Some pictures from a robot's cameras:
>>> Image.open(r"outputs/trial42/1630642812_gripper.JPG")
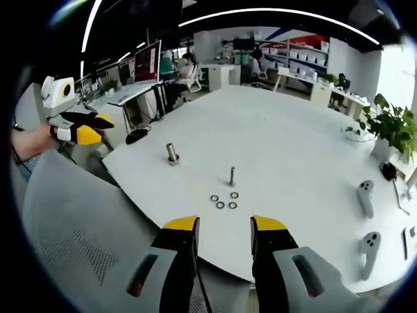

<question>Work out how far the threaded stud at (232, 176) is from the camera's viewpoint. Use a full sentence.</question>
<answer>From the viewpoint of this photo, the threaded stud at (232, 176) is 12 inches away.</answer>
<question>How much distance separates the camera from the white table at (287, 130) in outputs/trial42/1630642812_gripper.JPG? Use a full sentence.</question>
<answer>The distance between the lens and the white table at (287, 130) in outputs/trial42/1630642812_gripper.JPG is 20 inches.</answer>
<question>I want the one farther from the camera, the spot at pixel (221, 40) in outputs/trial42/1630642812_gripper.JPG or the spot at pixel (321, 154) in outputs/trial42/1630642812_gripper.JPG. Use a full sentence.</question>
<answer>Depth comparison of the spot at pixel (221, 40) in outputs/trial42/1630642812_gripper.JPG and the spot at pixel (321, 154) in outputs/trial42/1630642812_gripper.JPG: the farther is the spot at pixel (221, 40) in outputs/trial42/1630642812_gripper.JPG.</answer>
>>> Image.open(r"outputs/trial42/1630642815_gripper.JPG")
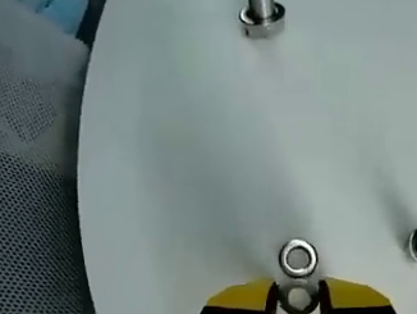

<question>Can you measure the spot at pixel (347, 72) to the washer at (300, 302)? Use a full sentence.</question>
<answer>Taking depth into account, the spot at pixel (347, 72) and the washer at (300, 302) are 6 inches apart.</answer>
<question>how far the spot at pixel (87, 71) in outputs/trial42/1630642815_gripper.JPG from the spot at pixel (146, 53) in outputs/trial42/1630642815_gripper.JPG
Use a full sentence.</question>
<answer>The distance from the spot at pixel (87, 71) in outputs/trial42/1630642815_gripper.JPG to the spot at pixel (146, 53) in outputs/trial42/1630642815_gripper.JPG is 3 inches.</answer>
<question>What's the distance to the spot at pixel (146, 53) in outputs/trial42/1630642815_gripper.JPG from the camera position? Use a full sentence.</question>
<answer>The spot at pixel (146, 53) in outputs/trial42/1630642815_gripper.JPG appears at a camera distance of 9 inches.</answer>
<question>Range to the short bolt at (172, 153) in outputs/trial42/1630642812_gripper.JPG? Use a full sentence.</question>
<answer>From the look of it, the short bolt at (172, 153) in outputs/trial42/1630642812_gripper.JPG is 14 inches from the camera.</answer>
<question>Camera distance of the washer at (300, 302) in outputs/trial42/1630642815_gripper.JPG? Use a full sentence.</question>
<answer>Looking through the camera, the washer at (300, 302) in outputs/trial42/1630642815_gripper.JPG is about 4 inches away.</answer>
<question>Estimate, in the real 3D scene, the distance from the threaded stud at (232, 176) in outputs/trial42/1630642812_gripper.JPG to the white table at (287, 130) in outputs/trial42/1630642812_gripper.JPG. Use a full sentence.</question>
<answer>The threaded stud at (232, 176) in outputs/trial42/1630642812_gripper.JPG and the white table at (287, 130) in outputs/trial42/1630642812_gripper.JPG are 14 inches apart.</answer>
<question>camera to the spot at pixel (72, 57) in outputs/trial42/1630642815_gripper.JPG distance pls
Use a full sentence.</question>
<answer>The spot at pixel (72, 57) in outputs/trial42/1630642815_gripper.JPG is at a depth of 10 inches.</answer>
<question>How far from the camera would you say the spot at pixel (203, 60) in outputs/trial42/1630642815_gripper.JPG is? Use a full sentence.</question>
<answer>The spot at pixel (203, 60) in outputs/trial42/1630642815_gripper.JPG sits 8 inches from the camera.</answer>
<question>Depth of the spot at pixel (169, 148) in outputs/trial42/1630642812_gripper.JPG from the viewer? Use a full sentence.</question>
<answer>The depth of the spot at pixel (169, 148) in outputs/trial42/1630642812_gripper.JPG is 14 inches.</answer>
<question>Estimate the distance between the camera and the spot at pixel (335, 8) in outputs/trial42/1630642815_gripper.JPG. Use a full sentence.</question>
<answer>Seen from the camera, the spot at pixel (335, 8) in outputs/trial42/1630642815_gripper.JPG lies at a depth of 8 inches.</answer>
